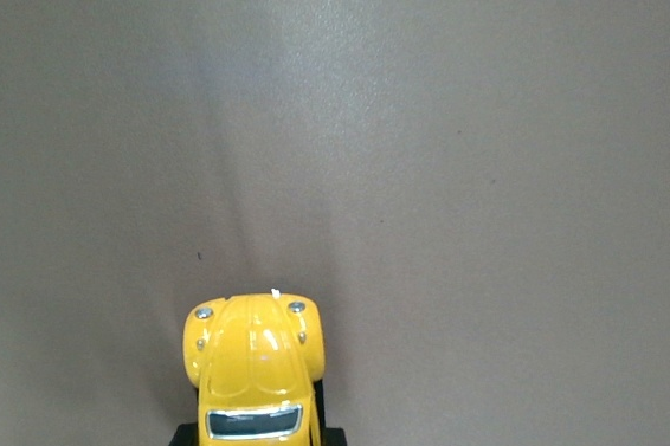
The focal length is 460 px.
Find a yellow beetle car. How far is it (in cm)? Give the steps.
Position in the image: (252, 348)
Edge pixels: (198, 433), (319, 426)
Size in the image = √((319 − 198)² + (433 − 426)²) = 121 px
Actual size ≈ 3.7 cm
Depth = focal length × actual size ÷ size in the image = 460 × 3.7 ÷ 121 = 14.1 cm
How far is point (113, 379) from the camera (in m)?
0.171
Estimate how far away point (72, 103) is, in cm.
16.5
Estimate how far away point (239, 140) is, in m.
0.167
